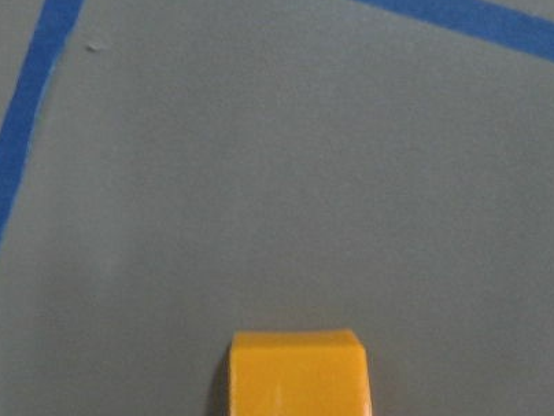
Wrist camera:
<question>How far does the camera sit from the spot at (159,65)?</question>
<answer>Maybe 16.5 cm.</answer>
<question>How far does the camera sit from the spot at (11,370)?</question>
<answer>Maybe 16.5 cm.</answer>
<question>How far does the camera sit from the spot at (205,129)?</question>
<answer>Maybe 16.6 cm.</answer>
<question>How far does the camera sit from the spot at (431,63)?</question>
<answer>Maybe 16.8 cm.</answer>
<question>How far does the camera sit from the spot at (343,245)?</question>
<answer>Maybe 16.8 cm.</answer>
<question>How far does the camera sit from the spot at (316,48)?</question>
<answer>Maybe 16.6 cm.</answer>
